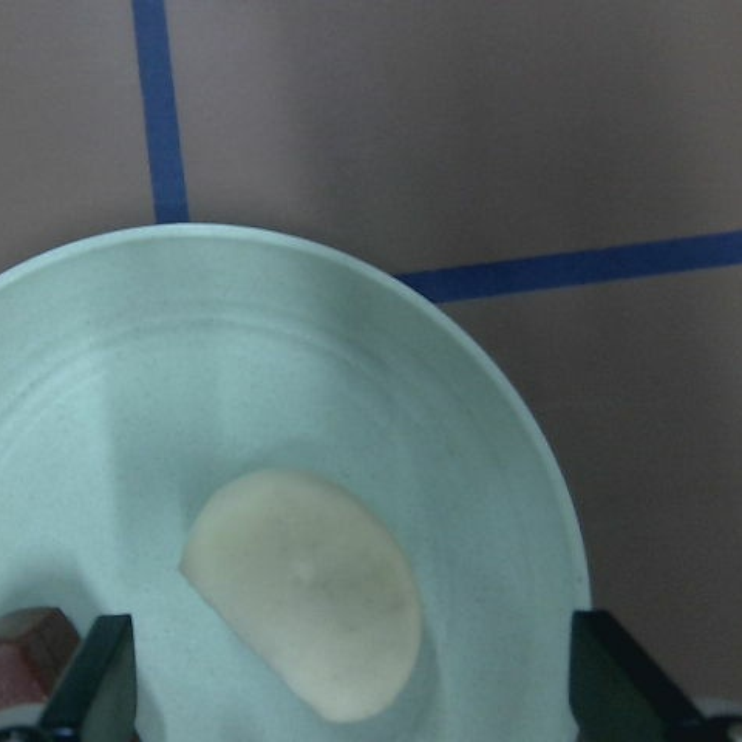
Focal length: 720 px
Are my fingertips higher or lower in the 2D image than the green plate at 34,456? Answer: lower
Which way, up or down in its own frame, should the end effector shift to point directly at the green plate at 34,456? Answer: up
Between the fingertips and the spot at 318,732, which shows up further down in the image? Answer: the spot at 318,732
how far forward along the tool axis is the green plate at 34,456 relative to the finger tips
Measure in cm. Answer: roughly 4.4 centimeters
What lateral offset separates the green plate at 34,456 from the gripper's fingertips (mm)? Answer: left: 85 millimeters
